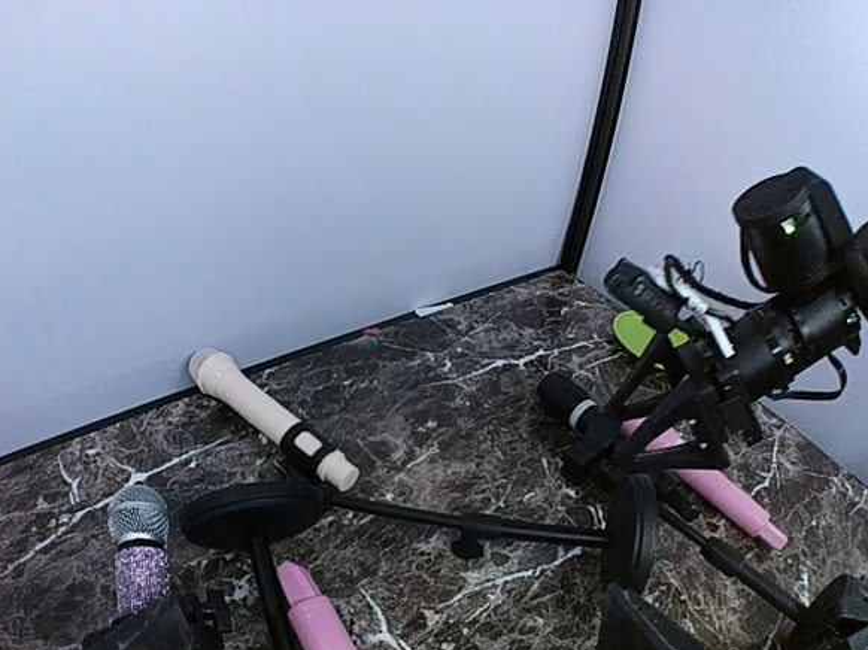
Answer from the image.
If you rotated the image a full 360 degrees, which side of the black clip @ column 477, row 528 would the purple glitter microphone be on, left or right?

left

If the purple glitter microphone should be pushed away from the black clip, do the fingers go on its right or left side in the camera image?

right

